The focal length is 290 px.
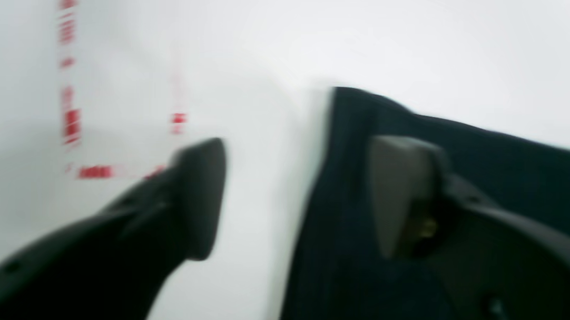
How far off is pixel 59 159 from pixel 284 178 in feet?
0.532

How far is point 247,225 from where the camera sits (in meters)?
0.185

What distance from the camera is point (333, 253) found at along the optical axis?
0.566 feet

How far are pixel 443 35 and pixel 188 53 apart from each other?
0.575 feet

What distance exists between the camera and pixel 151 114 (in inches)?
8.18

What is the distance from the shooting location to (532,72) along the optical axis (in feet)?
0.571

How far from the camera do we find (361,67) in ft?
0.626

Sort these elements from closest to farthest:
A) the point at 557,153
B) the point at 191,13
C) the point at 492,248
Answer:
the point at 492,248
the point at 557,153
the point at 191,13

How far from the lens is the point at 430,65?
0.184 metres

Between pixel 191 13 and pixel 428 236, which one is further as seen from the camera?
pixel 191 13

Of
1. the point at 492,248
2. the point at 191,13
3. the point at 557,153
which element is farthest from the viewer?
the point at 191,13

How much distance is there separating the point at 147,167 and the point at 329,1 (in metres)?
0.170

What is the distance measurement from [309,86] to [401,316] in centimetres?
15.6

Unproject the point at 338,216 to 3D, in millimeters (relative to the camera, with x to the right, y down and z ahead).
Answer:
(34, 35, 175)

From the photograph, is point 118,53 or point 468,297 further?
point 118,53

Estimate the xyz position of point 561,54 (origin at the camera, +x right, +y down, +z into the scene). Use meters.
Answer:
(0.180, -0.069, 0.173)

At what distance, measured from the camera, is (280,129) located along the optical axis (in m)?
0.192

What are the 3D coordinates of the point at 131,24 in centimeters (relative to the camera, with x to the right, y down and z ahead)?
(-11.1, -9.9, 22.2)

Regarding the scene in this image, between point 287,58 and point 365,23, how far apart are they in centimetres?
5.8

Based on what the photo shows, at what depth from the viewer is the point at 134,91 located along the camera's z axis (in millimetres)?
213

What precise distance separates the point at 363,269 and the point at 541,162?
0.392ft

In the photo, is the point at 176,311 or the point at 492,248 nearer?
the point at 492,248

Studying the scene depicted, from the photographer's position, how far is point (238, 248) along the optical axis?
7.24 inches
